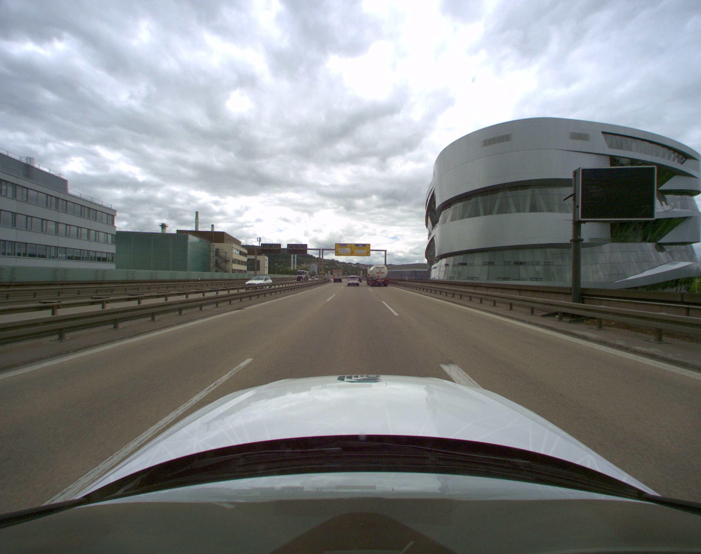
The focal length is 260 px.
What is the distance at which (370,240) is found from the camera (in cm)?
5988

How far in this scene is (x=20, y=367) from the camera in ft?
15.4

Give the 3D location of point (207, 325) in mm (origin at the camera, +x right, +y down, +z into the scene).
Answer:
(-4814, 1617, 8539)

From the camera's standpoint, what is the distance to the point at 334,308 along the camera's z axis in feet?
42.0

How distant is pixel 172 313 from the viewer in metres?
10.4

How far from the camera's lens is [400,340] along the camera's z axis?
6.26 meters

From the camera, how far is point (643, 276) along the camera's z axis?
61842 millimetres

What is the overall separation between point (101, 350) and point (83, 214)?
57.6 meters

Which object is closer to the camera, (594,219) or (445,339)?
(445,339)

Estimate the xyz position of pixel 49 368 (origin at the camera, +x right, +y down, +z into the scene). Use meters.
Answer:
(-5.33, 1.60, 4.57)

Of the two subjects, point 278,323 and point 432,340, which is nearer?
point 432,340

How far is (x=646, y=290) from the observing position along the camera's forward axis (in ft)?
21.4

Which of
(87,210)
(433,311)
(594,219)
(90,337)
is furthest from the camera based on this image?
(87,210)

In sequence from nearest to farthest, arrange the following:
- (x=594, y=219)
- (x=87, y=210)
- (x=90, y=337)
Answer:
(x=90, y=337) < (x=594, y=219) < (x=87, y=210)

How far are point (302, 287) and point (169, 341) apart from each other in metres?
26.5

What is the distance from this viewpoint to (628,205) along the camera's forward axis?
7930mm

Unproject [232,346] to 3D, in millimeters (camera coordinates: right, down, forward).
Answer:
(-2787, 1589, 5930)

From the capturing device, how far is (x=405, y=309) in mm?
11929

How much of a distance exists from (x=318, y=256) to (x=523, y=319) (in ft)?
175

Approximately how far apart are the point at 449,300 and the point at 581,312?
8808 millimetres

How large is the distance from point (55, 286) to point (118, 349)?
21804 mm

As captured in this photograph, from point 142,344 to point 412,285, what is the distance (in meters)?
25.0

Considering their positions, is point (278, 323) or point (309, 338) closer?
point (309, 338)
